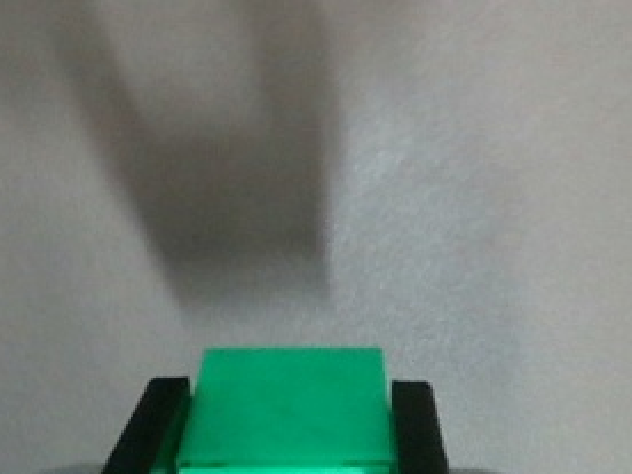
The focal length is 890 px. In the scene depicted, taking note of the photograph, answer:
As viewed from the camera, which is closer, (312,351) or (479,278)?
(312,351)

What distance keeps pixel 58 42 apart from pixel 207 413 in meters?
0.068

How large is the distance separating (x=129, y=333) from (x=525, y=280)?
0.082 meters

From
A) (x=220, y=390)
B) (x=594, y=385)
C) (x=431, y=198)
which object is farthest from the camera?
(x=594, y=385)

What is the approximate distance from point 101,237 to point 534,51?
0.089 metres

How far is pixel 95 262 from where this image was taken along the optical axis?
176mm

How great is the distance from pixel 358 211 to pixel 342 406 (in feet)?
0.139

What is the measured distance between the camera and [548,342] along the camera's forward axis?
0.194m

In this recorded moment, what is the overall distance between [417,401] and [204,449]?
38 mm

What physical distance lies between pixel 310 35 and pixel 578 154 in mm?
58

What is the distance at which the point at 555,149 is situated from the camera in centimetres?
17.0

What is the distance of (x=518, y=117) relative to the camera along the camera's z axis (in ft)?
0.545

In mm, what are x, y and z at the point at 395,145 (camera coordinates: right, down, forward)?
(15, -17, 168)

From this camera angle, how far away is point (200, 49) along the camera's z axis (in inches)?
6.12

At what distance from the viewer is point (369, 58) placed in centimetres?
15.8

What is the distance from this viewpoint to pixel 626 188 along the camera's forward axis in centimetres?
17.5

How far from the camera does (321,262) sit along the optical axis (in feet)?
0.590

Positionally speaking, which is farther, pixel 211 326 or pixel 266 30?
pixel 211 326

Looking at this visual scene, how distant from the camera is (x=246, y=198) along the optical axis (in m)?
0.172

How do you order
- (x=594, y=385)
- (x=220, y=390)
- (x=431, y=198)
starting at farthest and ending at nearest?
(x=594, y=385)
(x=431, y=198)
(x=220, y=390)

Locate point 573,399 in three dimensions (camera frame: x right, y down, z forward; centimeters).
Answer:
(5.8, 3.6, 20.2)

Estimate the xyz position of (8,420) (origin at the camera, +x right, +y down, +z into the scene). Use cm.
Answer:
(-6.5, 3.8, 19.5)

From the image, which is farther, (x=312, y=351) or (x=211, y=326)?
(x=211, y=326)
